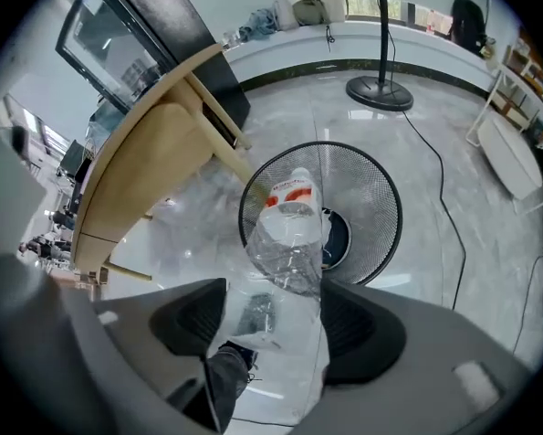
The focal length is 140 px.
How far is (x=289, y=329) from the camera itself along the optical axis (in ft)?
1.18

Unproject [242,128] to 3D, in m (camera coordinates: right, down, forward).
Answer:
(-0.180, -0.545, 0.746)

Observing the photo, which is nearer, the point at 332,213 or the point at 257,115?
the point at 332,213

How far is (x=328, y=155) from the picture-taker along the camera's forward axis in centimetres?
22.1

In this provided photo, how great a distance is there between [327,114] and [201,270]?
0.94m

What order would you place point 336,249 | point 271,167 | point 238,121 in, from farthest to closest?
point 238,121, point 336,249, point 271,167

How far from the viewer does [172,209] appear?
72.2cm

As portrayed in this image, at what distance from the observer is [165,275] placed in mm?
594

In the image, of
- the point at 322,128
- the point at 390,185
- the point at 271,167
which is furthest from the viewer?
the point at 322,128

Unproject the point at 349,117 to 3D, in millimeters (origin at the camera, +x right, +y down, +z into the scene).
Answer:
(381, -482, 523)

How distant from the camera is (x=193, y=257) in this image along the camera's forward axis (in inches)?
22.00

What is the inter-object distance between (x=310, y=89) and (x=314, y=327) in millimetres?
1236

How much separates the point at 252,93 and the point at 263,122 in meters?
0.53

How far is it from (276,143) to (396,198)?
58.8 centimetres

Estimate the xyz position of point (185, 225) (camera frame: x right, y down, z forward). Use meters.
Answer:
(-0.436, 0.041, 0.637)

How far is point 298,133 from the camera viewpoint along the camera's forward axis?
586mm

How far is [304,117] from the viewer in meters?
0.61

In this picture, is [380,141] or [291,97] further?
[291,97]

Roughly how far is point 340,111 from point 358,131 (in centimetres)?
17.9

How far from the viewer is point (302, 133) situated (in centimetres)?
57.8

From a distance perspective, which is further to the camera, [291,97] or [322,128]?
[291,97]

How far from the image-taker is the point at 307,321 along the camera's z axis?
35.4 cm

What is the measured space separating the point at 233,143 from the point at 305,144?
59.9 cm
